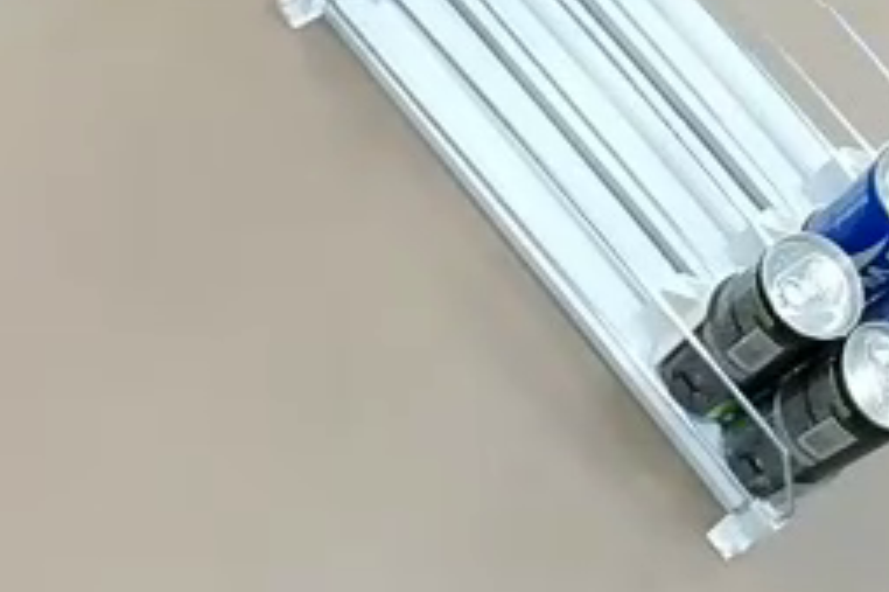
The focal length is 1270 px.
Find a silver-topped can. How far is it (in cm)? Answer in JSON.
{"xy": [869, 390], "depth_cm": 53.3}
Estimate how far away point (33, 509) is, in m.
0.54
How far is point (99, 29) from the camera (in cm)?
64.0
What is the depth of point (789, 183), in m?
0.72
